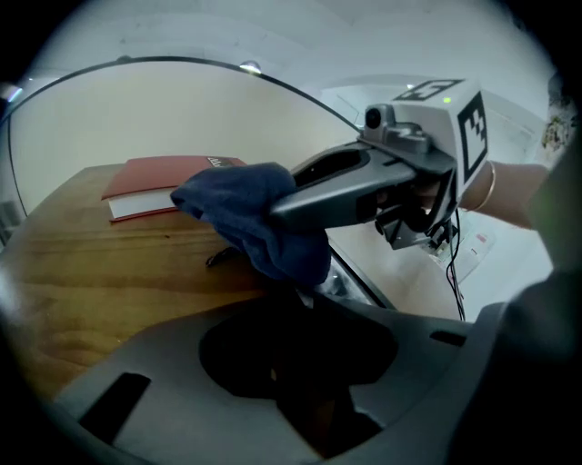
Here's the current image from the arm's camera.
In the depth comparison of pixel (296, 255) and pixel (205, 243), the closer one is pixel (296, 255).
Looking through the camera, pixel (250, 142) is about 331 mm away.
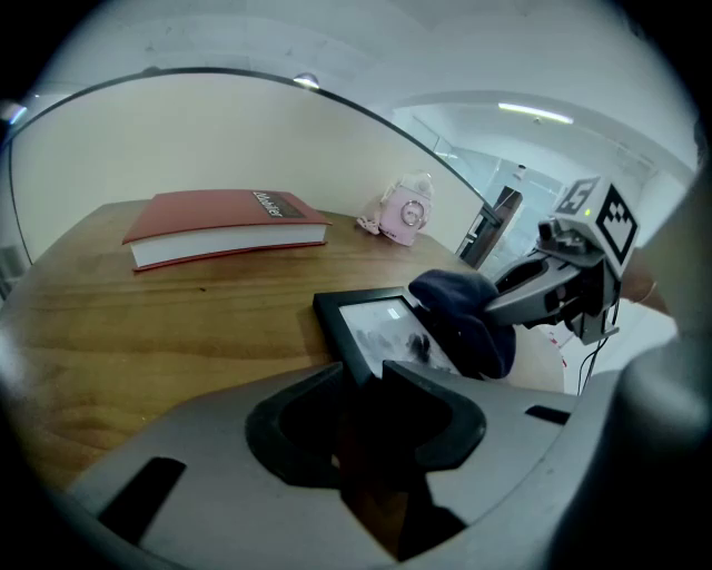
In the depth comparison of pixel (474, 251) and pixel (496, 163), the closer one is pixel (474, 251).
Looking through the camera, pixel (448, 207) is about 594 mm away.
